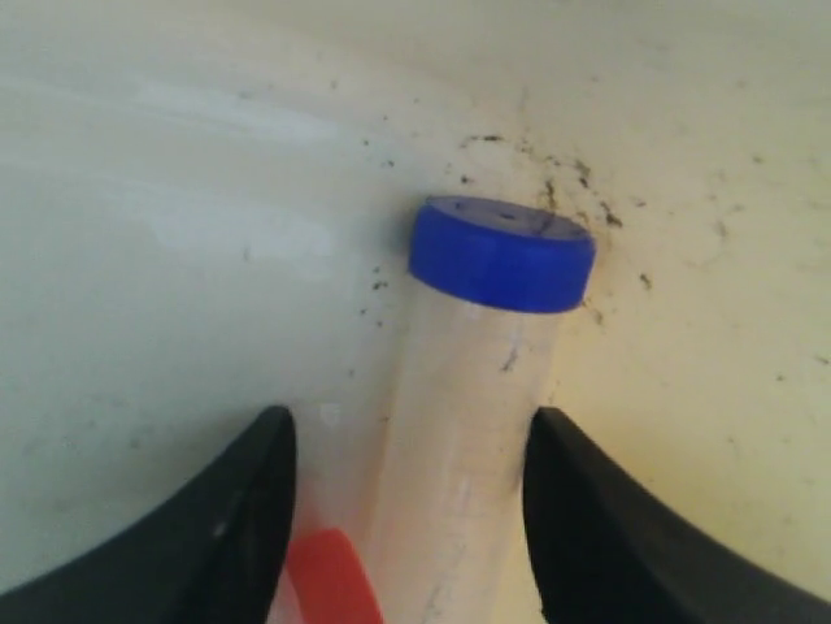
<question>Tell me whether the glossy blue cap located at 497,254 is left or right of the end effector.</question>
<answer>Right</answer>
<question>Vertically, in the tool's frame, how far is it from the tool tip's line to the glossy blue cap located at 497,254?</question>
<answer>Up: 3.8 cm</answer>
